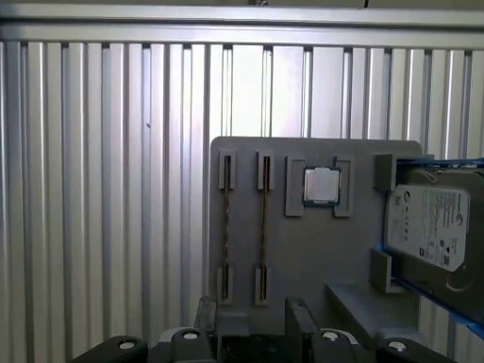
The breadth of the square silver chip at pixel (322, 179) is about 3.3 cm.
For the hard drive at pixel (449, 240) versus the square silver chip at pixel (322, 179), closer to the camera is the hard drive.
